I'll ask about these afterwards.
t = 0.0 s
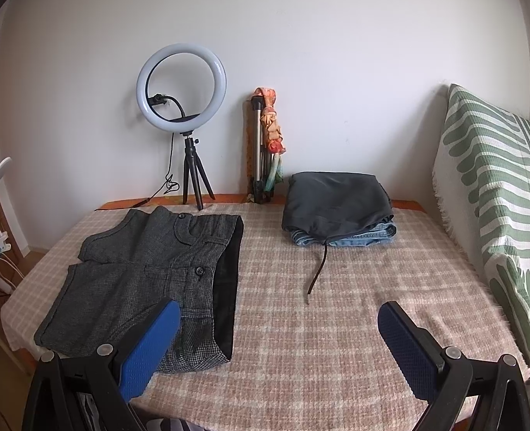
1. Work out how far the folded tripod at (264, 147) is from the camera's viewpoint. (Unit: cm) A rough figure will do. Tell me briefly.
Maybe 63 centimeters.
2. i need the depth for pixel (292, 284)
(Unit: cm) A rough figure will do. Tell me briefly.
40 centimeters from the camera.
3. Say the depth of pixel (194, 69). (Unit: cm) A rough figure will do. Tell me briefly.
I'd say 58 centimeters.
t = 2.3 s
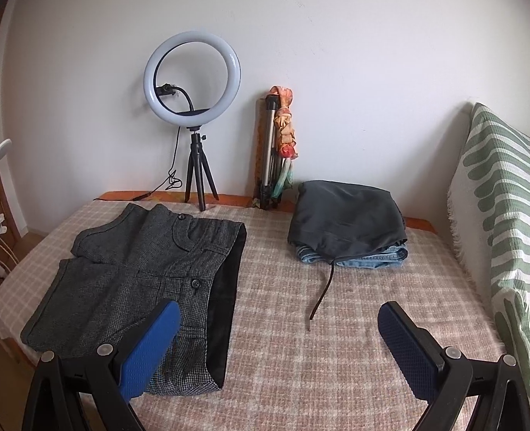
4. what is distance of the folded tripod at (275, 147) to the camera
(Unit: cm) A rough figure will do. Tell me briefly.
58 centimeters or so.
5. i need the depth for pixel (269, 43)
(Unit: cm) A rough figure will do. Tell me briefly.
Close to 50 centimeters.
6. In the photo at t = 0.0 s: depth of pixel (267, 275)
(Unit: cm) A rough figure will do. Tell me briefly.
That's 43 centimeters.
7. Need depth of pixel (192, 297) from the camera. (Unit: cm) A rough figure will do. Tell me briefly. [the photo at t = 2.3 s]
Around 35 centimeters.
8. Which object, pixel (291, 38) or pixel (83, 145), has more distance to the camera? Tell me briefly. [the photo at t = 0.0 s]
That would be pixel (83, 145).
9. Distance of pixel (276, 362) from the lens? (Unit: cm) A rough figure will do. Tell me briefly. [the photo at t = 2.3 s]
Estimated at 28 centimeters.
